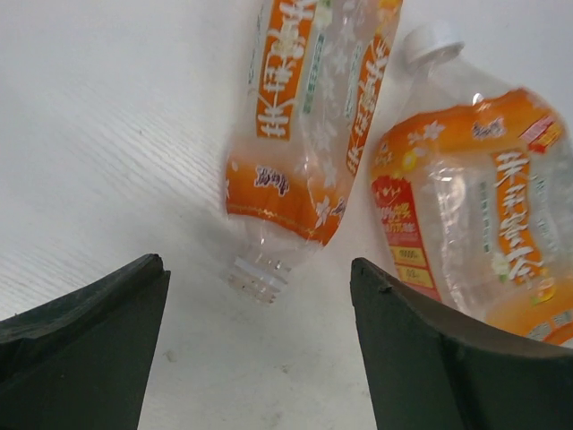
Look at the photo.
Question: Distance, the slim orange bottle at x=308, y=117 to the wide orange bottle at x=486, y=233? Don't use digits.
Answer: Eleven centimetres.

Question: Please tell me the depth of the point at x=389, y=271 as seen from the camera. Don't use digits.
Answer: Twenty-six centimetres.

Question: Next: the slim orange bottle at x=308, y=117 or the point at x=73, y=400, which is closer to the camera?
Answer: The point at x=73, y=400.

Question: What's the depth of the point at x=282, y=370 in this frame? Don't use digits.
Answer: Twenty-four centimetres.

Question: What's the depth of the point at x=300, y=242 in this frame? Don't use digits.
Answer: Twenty centimetres.

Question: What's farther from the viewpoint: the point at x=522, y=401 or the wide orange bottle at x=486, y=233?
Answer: The wide orange bottle at x=486, y=233.

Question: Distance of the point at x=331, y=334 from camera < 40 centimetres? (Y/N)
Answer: Y.

